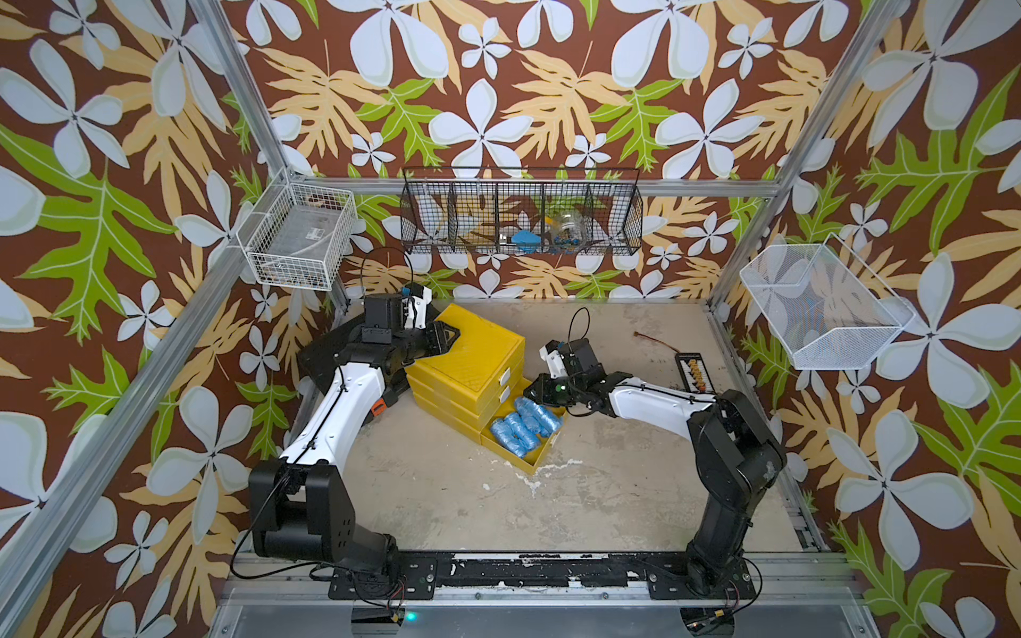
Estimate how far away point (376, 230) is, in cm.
107.3
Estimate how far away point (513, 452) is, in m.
0.883
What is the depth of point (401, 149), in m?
0.897
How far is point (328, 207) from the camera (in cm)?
96.2
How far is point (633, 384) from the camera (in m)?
0.676
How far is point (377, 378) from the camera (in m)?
0.576
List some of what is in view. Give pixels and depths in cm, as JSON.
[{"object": "white mesh basket", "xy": [796, 286], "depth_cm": 91.3}, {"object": "white wire basket", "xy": [294, 233], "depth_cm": 87.1}, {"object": "black base rail", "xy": [592, 576], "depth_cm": 76.7}, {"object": "red black wire", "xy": [636, 333], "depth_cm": 115.4}, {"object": "black wire basket", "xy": [474, 209], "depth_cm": 98.2}, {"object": "black plastic tool case", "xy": [395, 364], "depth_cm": 64.1}]
